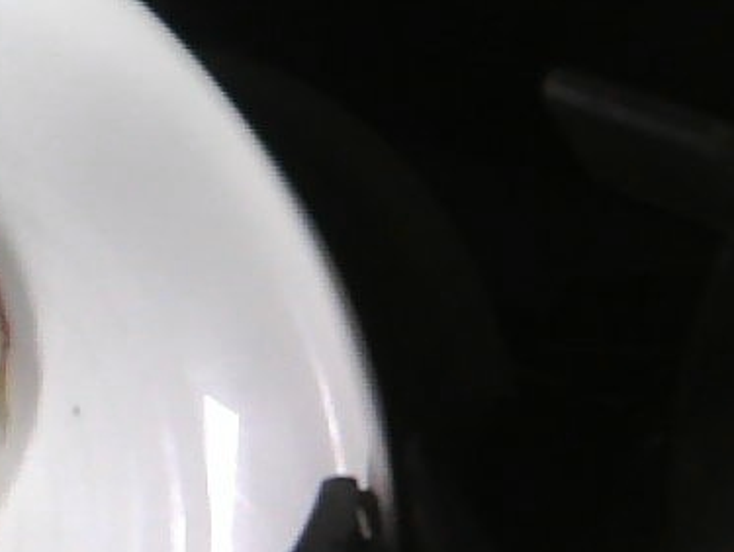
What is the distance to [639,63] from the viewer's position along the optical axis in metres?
0.14

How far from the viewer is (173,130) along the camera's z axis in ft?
0.42

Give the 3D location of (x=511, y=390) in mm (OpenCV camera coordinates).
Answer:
(22, 17, 144)

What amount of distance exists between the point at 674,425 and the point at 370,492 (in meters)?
0.04

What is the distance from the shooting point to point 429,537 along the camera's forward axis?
3.74 inches

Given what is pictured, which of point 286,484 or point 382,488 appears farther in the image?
point 286,484

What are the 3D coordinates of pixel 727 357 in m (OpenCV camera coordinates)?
(0.046, 0.010, 0.124)

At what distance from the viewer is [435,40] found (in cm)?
15.3

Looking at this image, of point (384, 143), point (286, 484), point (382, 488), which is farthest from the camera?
point (384, 143)

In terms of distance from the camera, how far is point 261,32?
0.16 metres

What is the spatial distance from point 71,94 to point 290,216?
0.118ft

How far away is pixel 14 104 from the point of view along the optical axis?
5.39 inches

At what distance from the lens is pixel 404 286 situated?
15.1 cm

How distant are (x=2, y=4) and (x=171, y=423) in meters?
0.06

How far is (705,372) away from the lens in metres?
0.12

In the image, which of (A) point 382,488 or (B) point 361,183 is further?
(B) point 361,183

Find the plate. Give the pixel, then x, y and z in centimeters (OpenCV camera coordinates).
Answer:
[145,329], at (-3.1, 0.8, 13.6)

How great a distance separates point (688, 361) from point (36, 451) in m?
0.09
